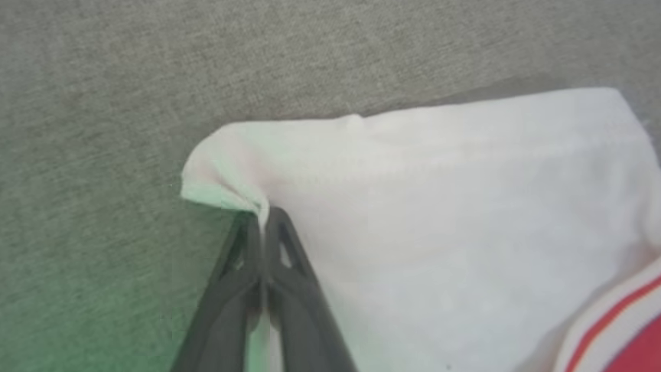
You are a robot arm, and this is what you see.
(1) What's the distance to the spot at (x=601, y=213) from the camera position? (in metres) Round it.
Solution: That's 0.14 m.
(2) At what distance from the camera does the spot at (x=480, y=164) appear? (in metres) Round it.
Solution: Its depth is about 0.12 m.
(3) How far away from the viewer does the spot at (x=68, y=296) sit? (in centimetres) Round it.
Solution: The spot at (x=68, y=296) sits about 9 cm away.
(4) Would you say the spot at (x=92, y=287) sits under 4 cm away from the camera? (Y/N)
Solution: N
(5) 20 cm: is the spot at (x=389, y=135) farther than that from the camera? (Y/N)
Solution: N
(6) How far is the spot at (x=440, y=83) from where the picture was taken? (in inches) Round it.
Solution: About 5 in.
